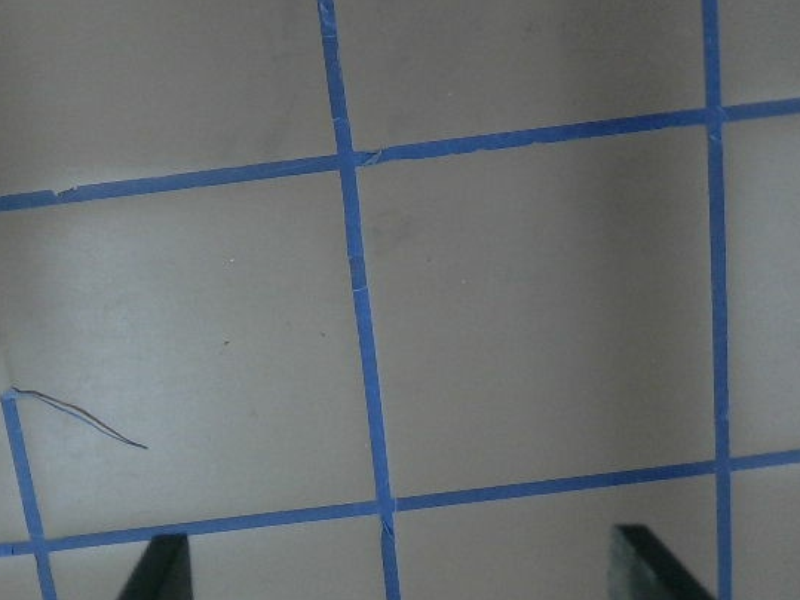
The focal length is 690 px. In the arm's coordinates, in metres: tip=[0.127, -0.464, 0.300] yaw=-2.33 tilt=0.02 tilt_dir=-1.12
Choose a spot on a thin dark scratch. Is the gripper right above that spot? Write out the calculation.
Thin dark scratch: pixel (77, 409)
Where the gripper would land: (361, 338)
Gap right in the picture ≈ -0.194 m
Gap up in the picture ≈ -0.044 m
Picture right, in the arm's axes = (cos(yaw), sin(yaw)) = (cos(-2.33), sin(-2.33)) = (-0.688, -0.725)
Picture up, in the arm's axes = (-sin(yaw), cos(yaw)) = (0.725, -0.688)
Move = gap right · picture right + gap up · picture up = -0.194 · (-0.688, -0.725) + (-0.044) · (0.725, -0.688) = (0.102, 0.171) m
Target = tip + move = (0.127, -0.464) + (0.102, 0.171) = (0.229, -0.293) m
Length of the move = √(0.102² + 0.171²) = 0.199 m
Lined up (within 0.02 m)? 0.199 ≥ 0.02, so no
